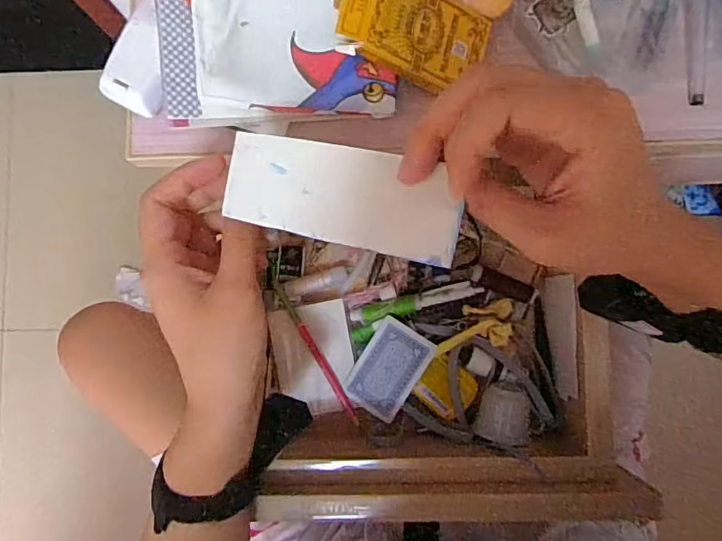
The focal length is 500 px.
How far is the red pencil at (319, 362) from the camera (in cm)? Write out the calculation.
Edges: (274, 281), (359, 426)
Real span parallel to the image plane ≈ 15.8 cm
Span in the image = √((359 − 274)² + (426 − 281)²) = 168 px
Depth = focal length × real span ÷ span in the image = 500 × 15.8 ÷ 168 = 47.0 cm
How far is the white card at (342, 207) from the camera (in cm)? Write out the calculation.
Edges: (228, 169), (462, 220)
Real span parallel to the image plane ≈ 12.0 cm
Span in the image = √((462 − 228)² + (220 − 169)²) = 239 px
Depth = focal length × real span ÷ span in the image = 500 × 12.0 ÷ 239 = 25.1 cm
